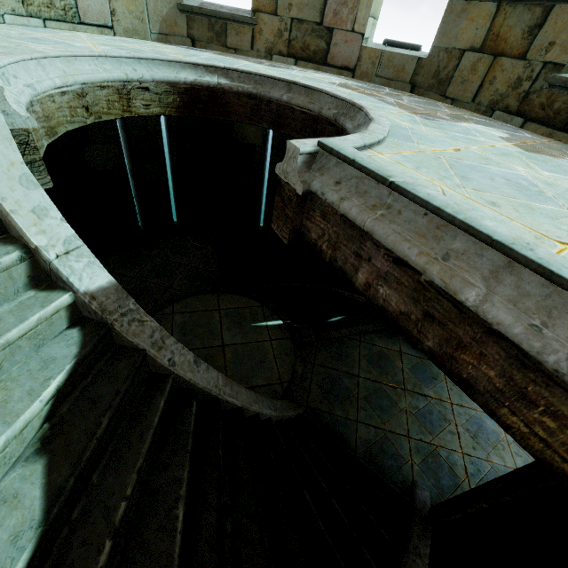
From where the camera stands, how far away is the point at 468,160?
7.61 feet

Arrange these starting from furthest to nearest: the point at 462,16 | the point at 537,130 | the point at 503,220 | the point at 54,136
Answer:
the point at 462,16, the point at 537,130, the point at 54,136, the point at 503,220

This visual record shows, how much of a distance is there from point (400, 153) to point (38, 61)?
349 centimetres

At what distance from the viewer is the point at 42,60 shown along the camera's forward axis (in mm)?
2766

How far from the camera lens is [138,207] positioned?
7883 millimetres

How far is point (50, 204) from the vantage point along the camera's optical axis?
1.95m

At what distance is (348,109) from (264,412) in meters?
3.85

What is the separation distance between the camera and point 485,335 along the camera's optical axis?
3.91ft

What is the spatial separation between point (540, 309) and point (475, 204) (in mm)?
801

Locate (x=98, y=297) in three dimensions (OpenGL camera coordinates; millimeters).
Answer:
(-1384, -102, -2113)

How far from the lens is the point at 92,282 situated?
2100 mm

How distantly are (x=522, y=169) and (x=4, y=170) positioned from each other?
3762 mm

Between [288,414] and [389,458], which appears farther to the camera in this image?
[389,458]

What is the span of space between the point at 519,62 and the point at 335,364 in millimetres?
5653

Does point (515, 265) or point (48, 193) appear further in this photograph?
point (48, 193)

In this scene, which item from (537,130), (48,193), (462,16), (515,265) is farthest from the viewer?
(48,193)

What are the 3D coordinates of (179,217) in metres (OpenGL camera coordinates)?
(-3.03, 1.92, -8.26)

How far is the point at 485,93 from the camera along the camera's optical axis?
445cm

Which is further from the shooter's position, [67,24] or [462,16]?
[67,24]

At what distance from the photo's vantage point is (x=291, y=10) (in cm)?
559

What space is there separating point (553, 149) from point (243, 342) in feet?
18.3

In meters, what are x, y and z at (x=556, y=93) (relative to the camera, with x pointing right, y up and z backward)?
(3.53, 2.46, -3.67)

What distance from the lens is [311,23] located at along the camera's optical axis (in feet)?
18.5
